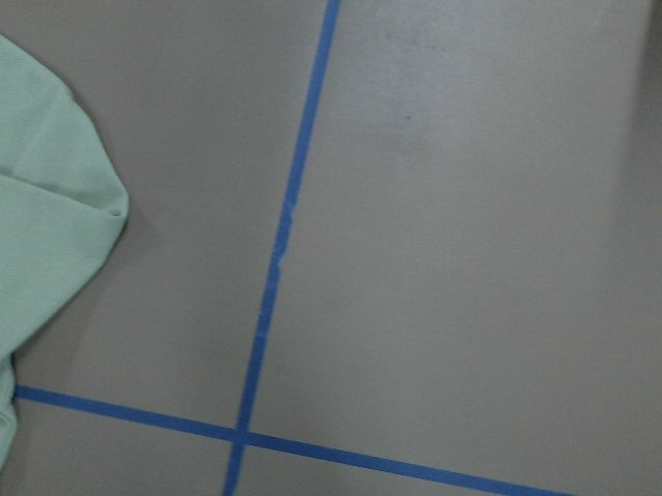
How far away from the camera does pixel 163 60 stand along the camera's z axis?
367 millimetres

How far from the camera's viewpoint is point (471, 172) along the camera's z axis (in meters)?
0.372

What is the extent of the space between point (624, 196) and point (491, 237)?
0.110 meters

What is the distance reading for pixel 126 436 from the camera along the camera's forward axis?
0.358 metres

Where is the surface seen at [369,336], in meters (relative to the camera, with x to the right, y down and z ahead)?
(0.029, 0.069, 0.366)

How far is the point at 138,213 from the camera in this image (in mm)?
363

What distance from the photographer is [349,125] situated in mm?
370

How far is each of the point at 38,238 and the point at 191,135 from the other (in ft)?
0.452

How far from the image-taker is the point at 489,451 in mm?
367

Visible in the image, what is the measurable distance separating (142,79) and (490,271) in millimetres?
306

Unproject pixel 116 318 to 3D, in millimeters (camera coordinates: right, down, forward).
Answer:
(-163, 55, 361)

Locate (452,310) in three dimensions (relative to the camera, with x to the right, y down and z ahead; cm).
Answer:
(9.3, 4.9, 36.9)

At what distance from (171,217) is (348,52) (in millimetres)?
187

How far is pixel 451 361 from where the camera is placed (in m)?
0.368

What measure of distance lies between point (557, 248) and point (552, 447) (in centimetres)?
15.4

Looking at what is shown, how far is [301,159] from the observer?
0.368 metres

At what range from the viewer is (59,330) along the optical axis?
1.178 feet

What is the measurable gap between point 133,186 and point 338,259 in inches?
6.52
